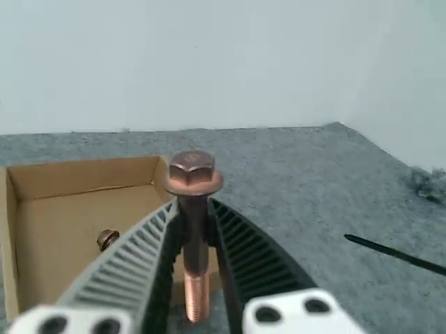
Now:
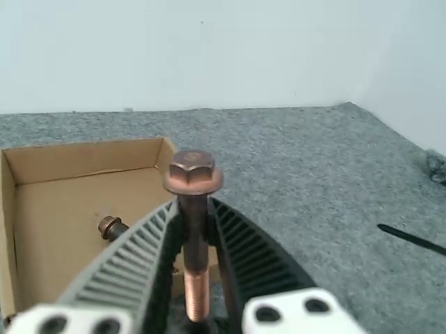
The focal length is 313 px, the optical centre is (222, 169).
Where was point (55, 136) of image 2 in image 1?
[54, 155]
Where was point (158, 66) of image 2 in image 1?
[154, 89]
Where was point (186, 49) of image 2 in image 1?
[181, 73]
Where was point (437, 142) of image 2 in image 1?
[422, 159]
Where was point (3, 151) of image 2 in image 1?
[7, 168]
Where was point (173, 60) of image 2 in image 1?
[169, 84]
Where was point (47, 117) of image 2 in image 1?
[46, 137]
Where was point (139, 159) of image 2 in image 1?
[136, 176]
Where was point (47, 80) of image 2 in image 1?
[48, 102]
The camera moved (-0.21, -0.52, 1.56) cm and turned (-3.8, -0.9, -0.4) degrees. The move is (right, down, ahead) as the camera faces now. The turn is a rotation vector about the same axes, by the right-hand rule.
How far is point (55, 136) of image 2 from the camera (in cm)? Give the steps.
Same point in image 1: (54, 155)
Lens distortion: small
Corrected for the turn = (54, 155) rotated by (3.8, 0.9, 0.4) degrees = (60, 133)
Parallax in x = 60 - 55 = 5 px, too small to triangulate
Depth ~ 36.5 cm
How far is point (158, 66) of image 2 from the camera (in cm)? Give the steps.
Same point in image 1: (154, 89)
Lens distortion: small
Corrected for the turn = (154, 89) rotated by (3.8, 0.9, 0.4) degrees = (159, 66)
Parallax in x = 159 - 158 = 1 px, too small to triangulate
Depth ~ 42.4 cm
